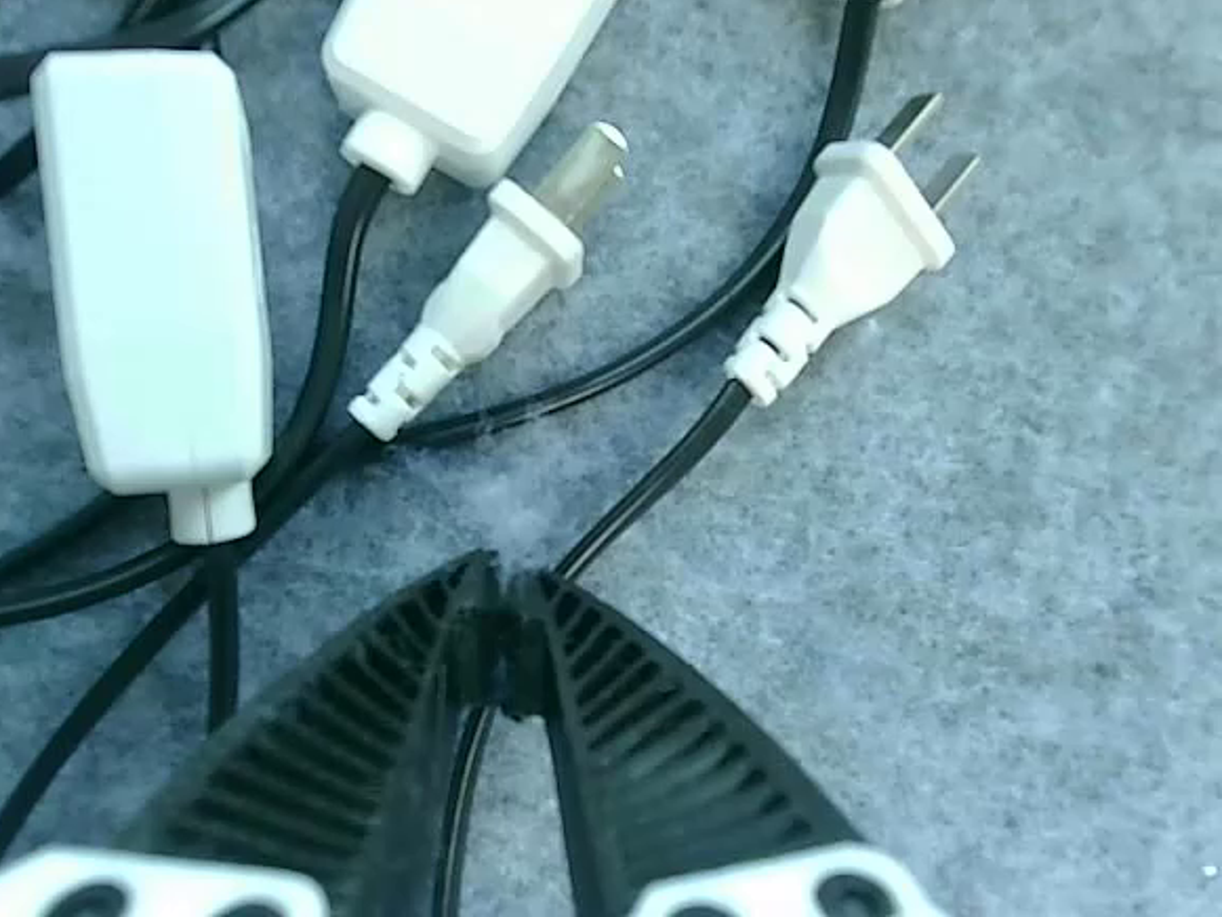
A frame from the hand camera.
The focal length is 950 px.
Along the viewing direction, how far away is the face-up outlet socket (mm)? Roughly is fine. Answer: 128
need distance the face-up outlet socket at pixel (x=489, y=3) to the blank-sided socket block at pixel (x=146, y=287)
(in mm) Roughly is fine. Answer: 58
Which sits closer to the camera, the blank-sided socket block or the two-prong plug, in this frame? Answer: blank-sided socket block
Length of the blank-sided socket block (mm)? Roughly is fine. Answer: 57
